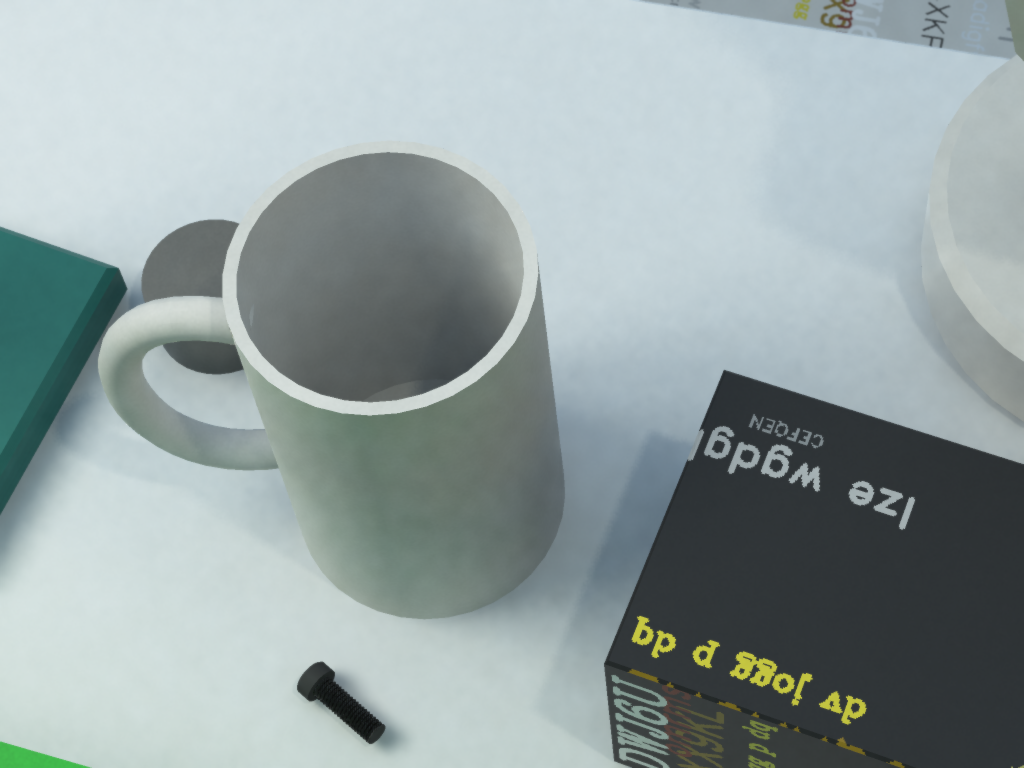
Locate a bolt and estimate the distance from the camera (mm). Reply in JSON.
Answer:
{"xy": [339, 701], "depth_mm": 586}

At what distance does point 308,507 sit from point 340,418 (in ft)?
0.21

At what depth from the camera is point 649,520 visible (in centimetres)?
61.0

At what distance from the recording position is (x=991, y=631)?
522 mm

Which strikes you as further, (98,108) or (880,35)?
(880,35)

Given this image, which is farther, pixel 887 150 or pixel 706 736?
pixel 887 150

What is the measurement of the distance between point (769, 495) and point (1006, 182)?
0.392ft

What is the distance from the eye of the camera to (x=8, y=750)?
514mm

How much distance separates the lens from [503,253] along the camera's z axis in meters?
0.55

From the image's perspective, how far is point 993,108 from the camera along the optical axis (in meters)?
0.62

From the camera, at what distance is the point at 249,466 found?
59.6 cm

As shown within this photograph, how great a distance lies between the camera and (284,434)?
53.4 cm

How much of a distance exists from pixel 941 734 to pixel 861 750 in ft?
0.06

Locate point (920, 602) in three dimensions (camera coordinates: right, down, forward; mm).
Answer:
(87, 47, 526)

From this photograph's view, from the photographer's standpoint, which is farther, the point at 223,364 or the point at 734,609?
the point at 223,364

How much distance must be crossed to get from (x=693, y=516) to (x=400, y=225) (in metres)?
0.10

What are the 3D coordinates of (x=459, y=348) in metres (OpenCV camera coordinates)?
(-0.013, -0.009, 0.611)

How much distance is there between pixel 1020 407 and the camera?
1.991ft
